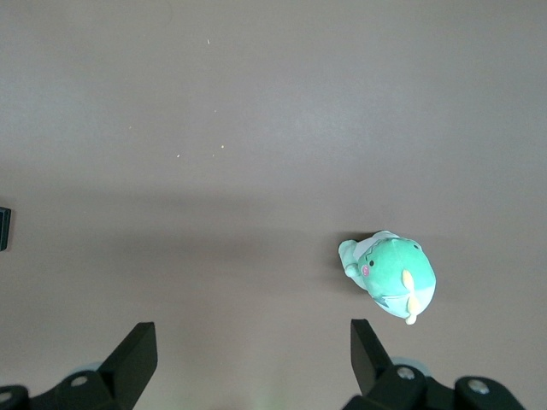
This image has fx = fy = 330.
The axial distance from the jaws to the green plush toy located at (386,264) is 28 cm.
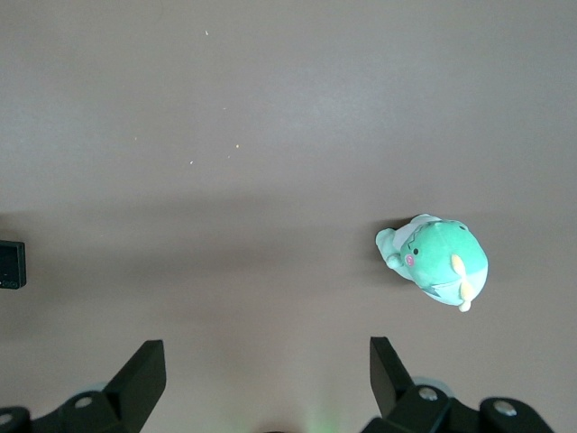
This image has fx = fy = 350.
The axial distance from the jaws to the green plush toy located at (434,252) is 27 cm.
